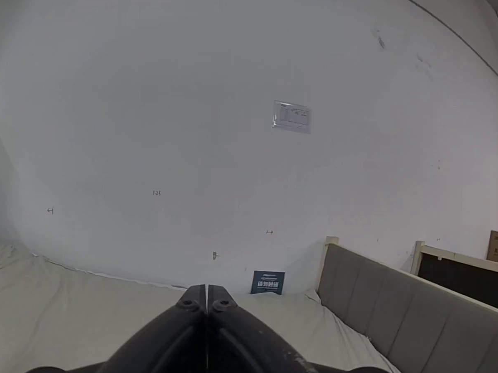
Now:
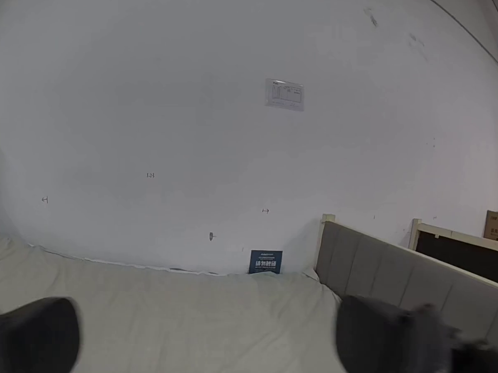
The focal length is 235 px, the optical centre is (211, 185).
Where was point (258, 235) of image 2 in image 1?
[262, 256]
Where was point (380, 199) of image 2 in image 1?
[384, 222]
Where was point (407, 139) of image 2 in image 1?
[412, 162]
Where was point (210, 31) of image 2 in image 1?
[220, 52]
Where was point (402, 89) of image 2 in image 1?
[407, 111]
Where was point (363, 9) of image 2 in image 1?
[370, 31]
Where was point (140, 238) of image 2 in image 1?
[144, 255]
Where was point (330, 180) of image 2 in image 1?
[334, 202]
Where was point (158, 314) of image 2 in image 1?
hidden
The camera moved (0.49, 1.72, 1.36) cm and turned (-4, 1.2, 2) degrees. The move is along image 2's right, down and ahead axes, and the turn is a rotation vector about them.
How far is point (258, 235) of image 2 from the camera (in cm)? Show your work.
Same point in image 1: (262, 256)
Lens distortion: small
With the camera's turn undone = (262, 256) rotated by (4, -1.2, -2) degrees = (258, 236)
Disparity in y = 236 − 235 = 1 px, too small to triangulate
Depth ≈ 120.3 cm
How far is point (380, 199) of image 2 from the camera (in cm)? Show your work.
Same point in image 1: (384, 222)
Lens distortion: too large to triangulate
Depth ≈ 124.0 cm
